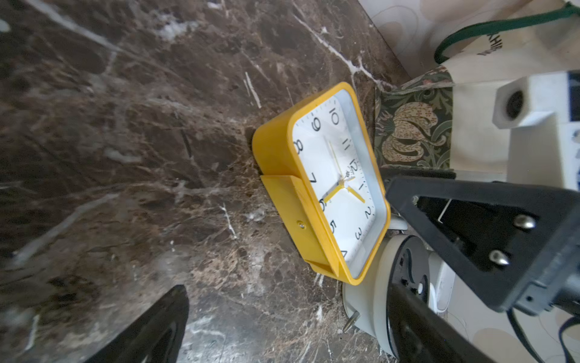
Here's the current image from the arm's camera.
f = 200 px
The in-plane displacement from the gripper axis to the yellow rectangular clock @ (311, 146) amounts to 1.9cm to the right and 3.8cm up.
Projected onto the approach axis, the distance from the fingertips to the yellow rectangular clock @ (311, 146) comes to 9.2cm.
